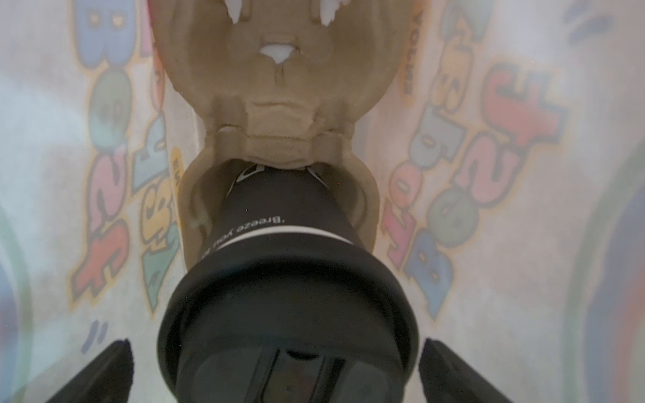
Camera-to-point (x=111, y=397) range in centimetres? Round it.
8 centimeters
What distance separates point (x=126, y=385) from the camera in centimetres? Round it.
9 centimeters
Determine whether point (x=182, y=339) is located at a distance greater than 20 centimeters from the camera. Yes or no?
No
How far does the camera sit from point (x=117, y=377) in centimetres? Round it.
8 centimeters
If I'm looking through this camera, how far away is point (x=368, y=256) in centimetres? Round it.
9 centimeters
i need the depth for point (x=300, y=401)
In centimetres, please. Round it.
8 centimeters
